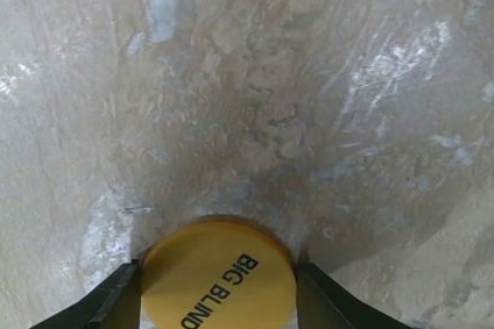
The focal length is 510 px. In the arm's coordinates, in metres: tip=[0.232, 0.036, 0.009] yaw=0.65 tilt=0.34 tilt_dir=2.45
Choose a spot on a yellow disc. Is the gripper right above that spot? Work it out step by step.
Yellow disc: at (219, 274)
Going straight down, the gripper lands at: (220, 267)
Gap right in the image ~ 0.000 m
Gap up in the image ~ -0.002 m
Image right, in the arm's axes = (cos(yaw), sin(yaw)) = (cos(0.65), sin(0.65)) = (0.796, 0.605)
Image up, in the arm's axes = (-sin(yaw), cos(yaw)) = (-0.605, 0.796)
Move = gap right * image right + gap up * image up = 0.000 * (0.796, 0.605) + (-0.002) * (-0.605, 0.796) = (0.001, -0.002) m
Target = tip + move = (0.232, 0.036) + (0.001, -0.002) = (0.233, 0.034) m
Length of the move = sqrt(0.001**2 + (-0.002)**2) = 0.002 m
Lined up (within 0.02 m)? 0.002 < 0.02, so yes
